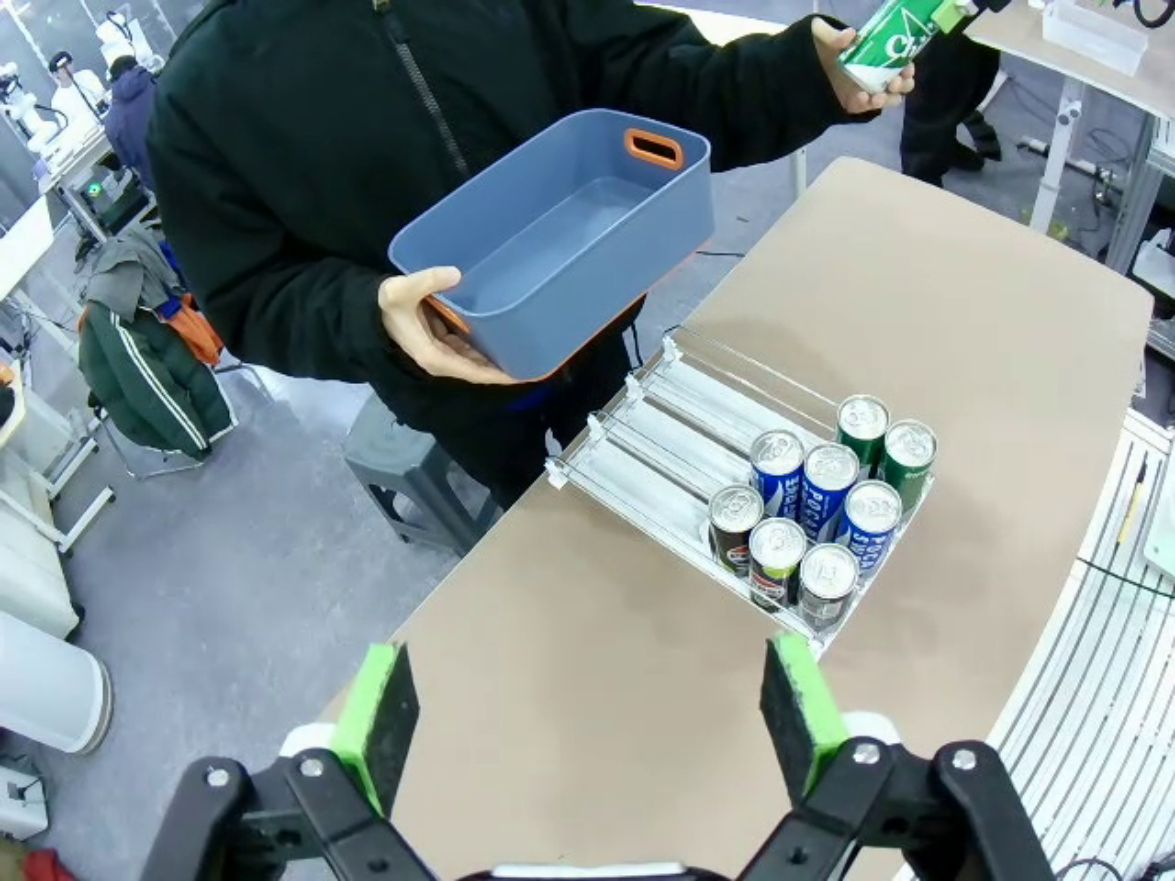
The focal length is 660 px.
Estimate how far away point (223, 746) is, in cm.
159.3
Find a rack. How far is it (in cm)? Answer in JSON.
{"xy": [674, 435], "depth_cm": 79.4}
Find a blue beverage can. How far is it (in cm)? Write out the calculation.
Position in the image: (777, 450)
Edges: (755, 474), (801, 474)
Apparent size = 801 - 755 = 46 px
True size ≈ 4.3 cm
Depth = focal length * true size / apparent size = 660 * 4.3 / 46 = 61.7 cm
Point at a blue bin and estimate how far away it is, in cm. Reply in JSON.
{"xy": [573, 224], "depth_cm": 67.7}
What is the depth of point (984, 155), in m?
2.181
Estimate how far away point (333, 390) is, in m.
2.249
